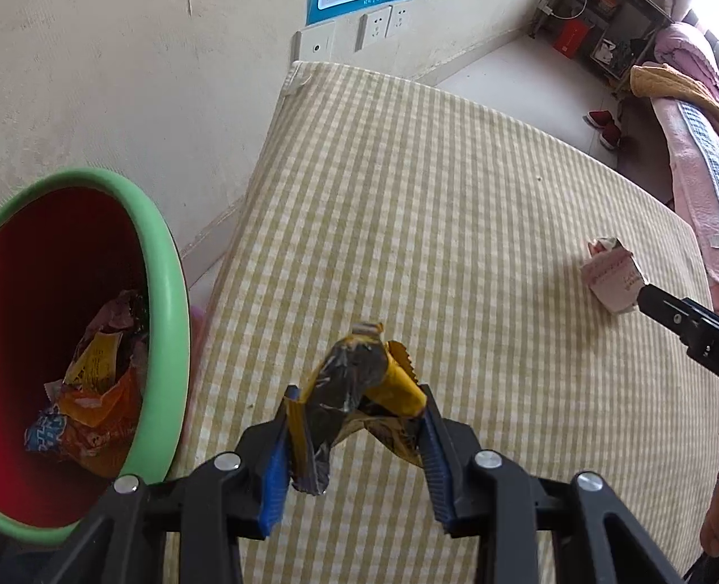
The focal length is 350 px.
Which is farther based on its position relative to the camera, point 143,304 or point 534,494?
point 143,304

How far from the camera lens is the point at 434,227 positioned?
23.0 cm

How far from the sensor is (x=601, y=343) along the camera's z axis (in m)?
0.220

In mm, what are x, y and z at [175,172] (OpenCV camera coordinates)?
(-261, -173, 428)

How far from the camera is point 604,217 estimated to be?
277mm

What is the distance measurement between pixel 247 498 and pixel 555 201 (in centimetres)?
30.7

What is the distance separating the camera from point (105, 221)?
19.9cm

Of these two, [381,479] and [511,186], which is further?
[511,186]

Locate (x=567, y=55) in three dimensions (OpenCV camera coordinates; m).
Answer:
(1.288, -1.488, 1.508)

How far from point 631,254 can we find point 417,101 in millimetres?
226

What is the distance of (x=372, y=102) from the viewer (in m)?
0.270

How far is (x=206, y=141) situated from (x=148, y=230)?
362mm

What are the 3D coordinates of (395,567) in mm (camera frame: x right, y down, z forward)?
(20, 149, 145)

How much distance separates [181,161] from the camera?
426 millimetres

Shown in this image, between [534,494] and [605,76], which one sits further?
[605,76]

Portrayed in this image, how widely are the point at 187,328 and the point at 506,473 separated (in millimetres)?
152

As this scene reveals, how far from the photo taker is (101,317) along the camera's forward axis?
11.42 inches

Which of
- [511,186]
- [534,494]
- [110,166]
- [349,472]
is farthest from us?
[110,166]

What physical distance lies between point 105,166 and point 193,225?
0.242m

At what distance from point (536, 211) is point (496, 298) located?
0.096 meters

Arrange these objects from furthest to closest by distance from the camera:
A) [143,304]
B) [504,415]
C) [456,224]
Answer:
[143,304] > [456,224] > [504,415]

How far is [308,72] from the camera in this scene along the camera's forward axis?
0.906 feet

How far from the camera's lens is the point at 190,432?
156 mm
